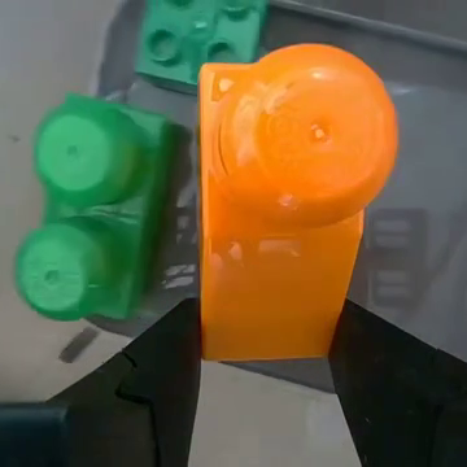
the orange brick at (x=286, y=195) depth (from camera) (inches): 2.5
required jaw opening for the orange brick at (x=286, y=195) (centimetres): 2.8
